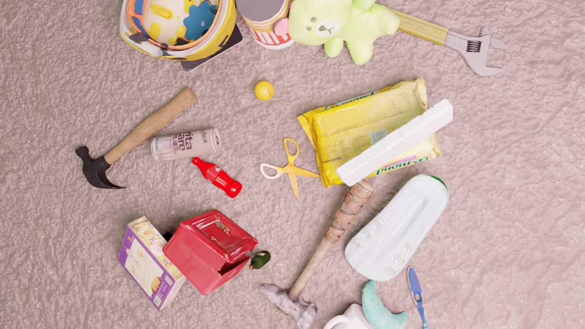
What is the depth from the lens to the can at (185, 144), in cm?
87.0
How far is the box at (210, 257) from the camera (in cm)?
81.3
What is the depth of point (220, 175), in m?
0.857
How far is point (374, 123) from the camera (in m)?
0.757
